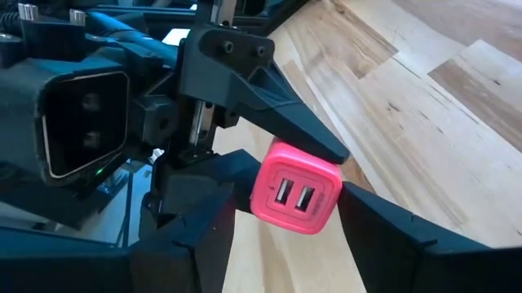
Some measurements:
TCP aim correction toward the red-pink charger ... right by 0.2cm, up by 0.3cm
